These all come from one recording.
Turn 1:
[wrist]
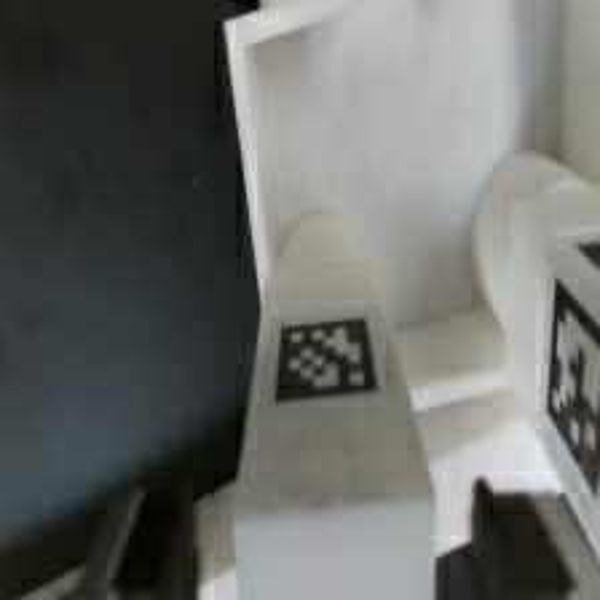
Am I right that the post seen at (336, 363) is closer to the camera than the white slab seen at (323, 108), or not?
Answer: Yes.
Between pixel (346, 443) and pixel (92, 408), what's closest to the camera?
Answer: Pixel (346, 443).
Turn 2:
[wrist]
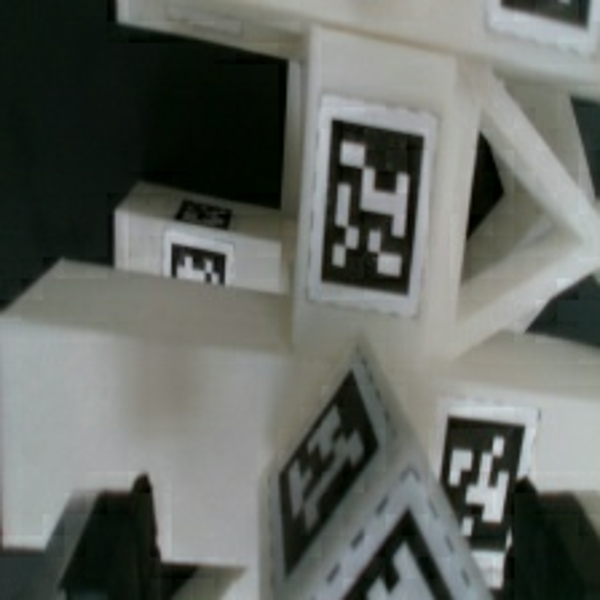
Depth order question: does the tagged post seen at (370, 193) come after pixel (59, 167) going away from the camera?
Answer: No.
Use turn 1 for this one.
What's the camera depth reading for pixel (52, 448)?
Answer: Around 167mm.
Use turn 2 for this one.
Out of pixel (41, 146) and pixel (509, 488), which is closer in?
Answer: I'd say pixel (509, 488).
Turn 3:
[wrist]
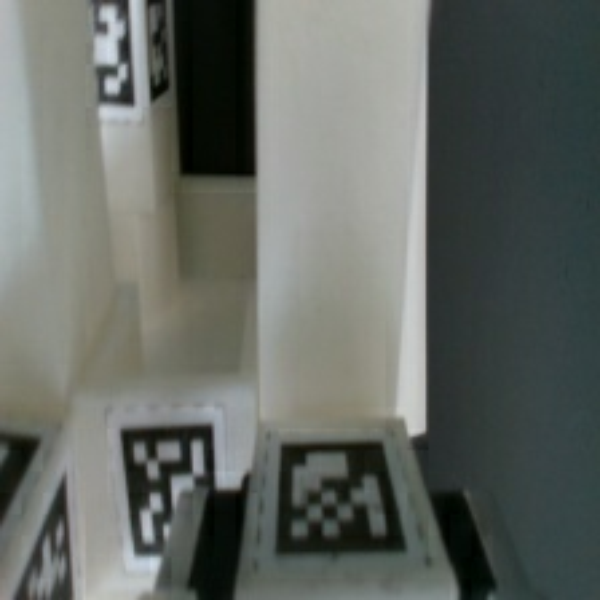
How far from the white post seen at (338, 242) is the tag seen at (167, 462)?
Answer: About 46mm apart.
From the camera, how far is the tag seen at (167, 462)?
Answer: The camera is 92mm from the tag seen at (167, 462).
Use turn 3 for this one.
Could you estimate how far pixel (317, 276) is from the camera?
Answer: Depth: 82mm.
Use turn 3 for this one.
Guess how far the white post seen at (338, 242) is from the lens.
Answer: Maybe 81mm.
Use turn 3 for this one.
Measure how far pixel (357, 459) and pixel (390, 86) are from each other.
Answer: Straight line: 37mm.
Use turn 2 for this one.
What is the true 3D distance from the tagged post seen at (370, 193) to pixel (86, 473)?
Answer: Around 69mm.
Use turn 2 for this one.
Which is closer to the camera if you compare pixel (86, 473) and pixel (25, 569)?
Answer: Pixel (86, 473), it seems.
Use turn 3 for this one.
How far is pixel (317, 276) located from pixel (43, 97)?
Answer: Just about 55mm.
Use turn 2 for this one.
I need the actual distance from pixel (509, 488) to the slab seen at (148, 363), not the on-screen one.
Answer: 86mm or so.
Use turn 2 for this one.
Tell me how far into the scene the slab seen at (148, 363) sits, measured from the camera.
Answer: 89mm.
